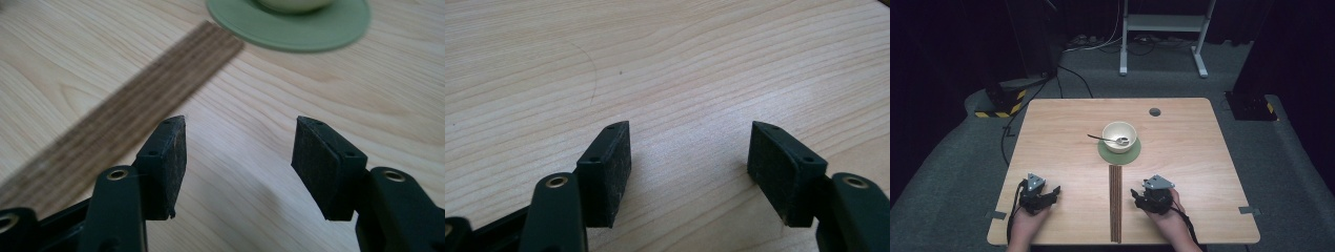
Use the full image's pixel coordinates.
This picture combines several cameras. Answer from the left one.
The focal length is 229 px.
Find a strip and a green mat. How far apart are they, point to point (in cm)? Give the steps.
Strip: pixel (120, 126), depth ≈ 13.7 cm
Green mat: pixel (294, 23), depth ≈ 19.9 cm
Gap across the image ≈ 15.4 cm
Depth gap = 19.9 - 13.7 = 6.2 cm
Straight-line distance = sqrt(gap across the image^2 + depth gap^2) = sqrt(15.4^2 + 6.2^2) = 16.6 cm
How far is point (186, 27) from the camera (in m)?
0.198
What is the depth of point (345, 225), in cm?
11.5
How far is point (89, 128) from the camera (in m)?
0.135
